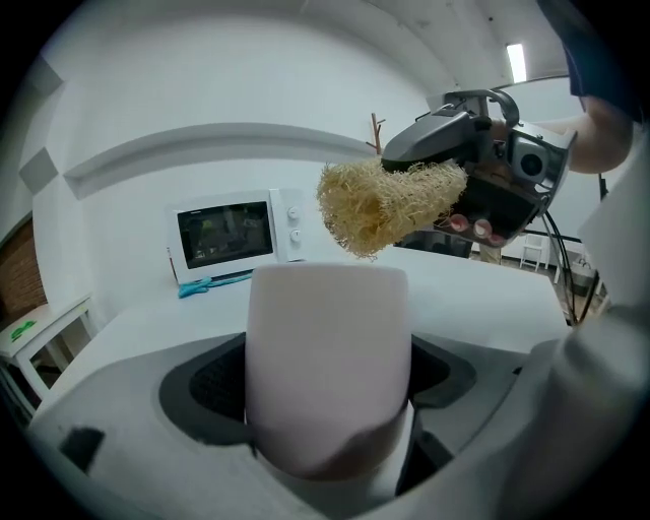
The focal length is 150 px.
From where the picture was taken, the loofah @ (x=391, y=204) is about 6.4 cm away.
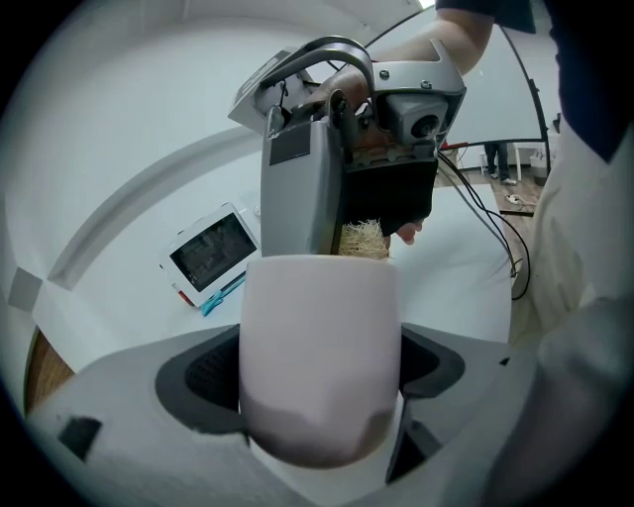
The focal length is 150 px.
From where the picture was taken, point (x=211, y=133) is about 62.1 cm away.
